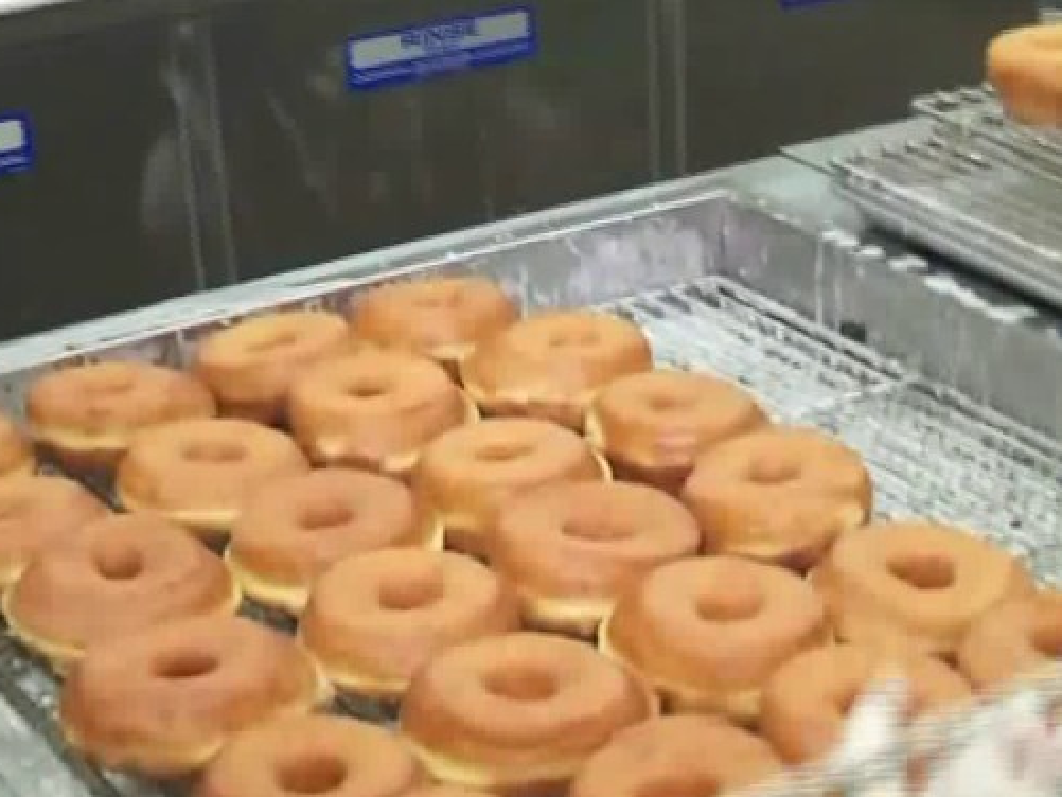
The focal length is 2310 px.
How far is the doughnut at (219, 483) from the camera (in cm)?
141.9
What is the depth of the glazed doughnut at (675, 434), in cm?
146.9
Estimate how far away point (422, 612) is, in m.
1.258
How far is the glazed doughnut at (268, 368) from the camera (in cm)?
153.2
